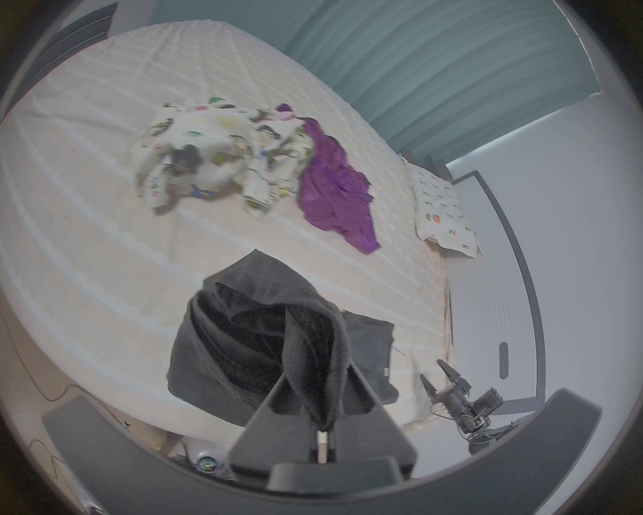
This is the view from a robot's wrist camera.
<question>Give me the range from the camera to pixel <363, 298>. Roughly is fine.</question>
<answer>390 mm or so.</answer>
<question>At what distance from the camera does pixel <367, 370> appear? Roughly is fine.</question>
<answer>That's 297 mm.</answer>
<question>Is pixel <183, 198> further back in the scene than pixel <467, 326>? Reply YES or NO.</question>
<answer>NO</answer>
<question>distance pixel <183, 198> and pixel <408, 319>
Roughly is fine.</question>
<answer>Estimated: 625 mm.</answer>
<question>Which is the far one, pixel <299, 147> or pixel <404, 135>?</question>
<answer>Pixel <404, 135> is further.</answer>
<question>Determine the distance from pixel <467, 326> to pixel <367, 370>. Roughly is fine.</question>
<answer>Around 699 mm, point to point.</answer>
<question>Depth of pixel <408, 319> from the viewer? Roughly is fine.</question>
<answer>Close to 493 mm.</answer>
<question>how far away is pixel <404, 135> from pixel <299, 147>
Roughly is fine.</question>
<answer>The distance is about 1448 mm.</answer>
